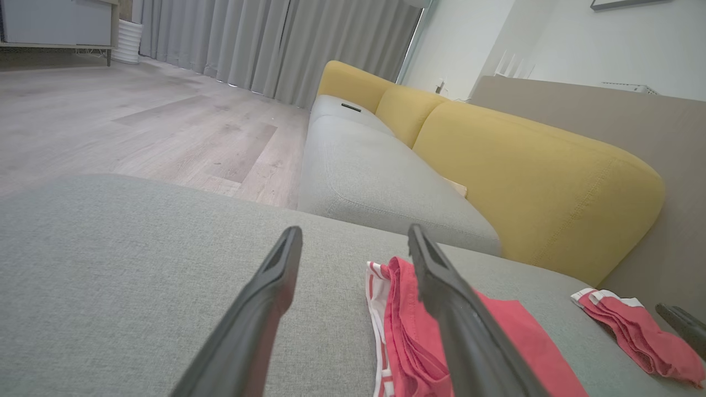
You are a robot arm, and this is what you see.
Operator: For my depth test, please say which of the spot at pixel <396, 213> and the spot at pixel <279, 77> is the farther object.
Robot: spot at pixel <279, 77>
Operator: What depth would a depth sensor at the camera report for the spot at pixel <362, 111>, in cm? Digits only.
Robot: 210.6
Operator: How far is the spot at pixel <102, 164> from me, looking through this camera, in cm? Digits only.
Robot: 97.7
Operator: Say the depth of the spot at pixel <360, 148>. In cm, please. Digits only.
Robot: 99.2
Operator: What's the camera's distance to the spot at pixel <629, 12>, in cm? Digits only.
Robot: 116.2
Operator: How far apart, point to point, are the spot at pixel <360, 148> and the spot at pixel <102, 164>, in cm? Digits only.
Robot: 97.1
